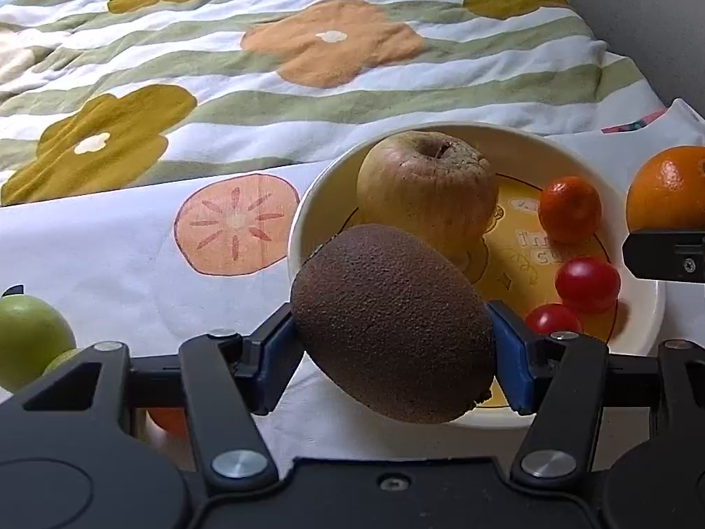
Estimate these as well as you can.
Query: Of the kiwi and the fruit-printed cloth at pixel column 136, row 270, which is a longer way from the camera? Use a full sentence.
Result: Out of the kiwi and the fruit-printed cloth at pixel column 136, row 270, the one further from the camera is the fruit-printed cloth.
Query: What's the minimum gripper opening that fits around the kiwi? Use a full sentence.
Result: A grasp on the kiwi requires a jaw opening of about 5.9 centimeters.
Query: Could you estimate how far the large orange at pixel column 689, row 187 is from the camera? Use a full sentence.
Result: Measured from the camera, the large orange at pixel column 689, row 187 is 17.5 centimeters away.
